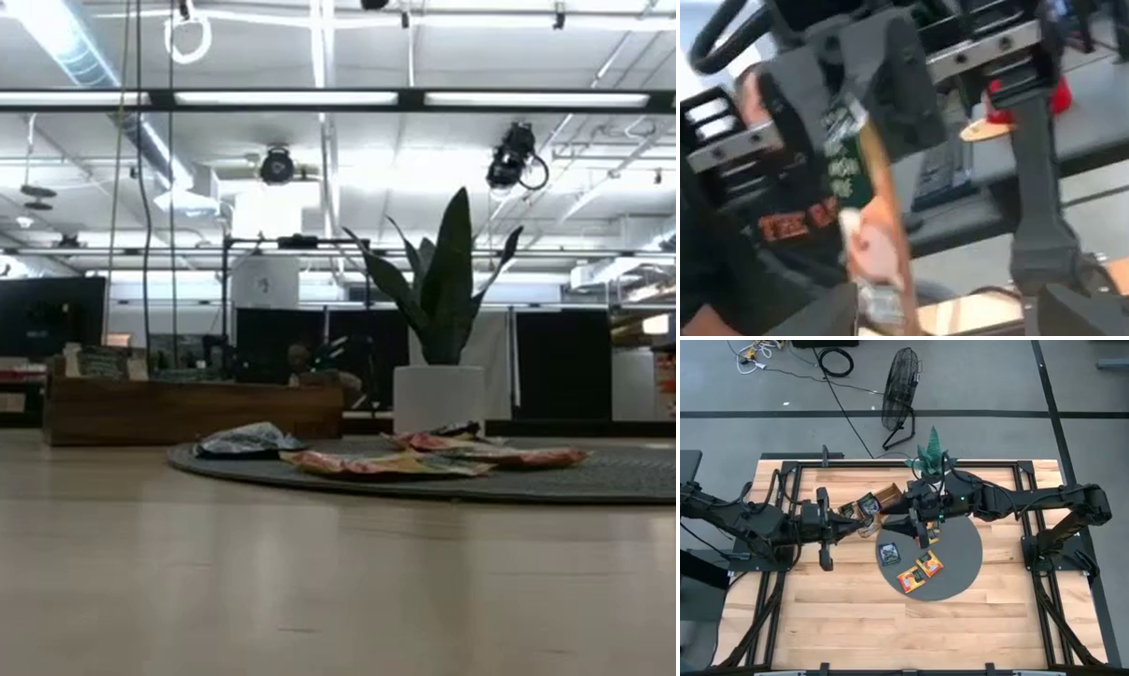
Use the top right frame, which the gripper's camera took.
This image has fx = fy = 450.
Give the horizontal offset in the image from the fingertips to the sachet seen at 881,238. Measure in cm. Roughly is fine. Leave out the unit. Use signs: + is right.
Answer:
-2
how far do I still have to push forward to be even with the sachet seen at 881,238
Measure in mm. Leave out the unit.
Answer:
26
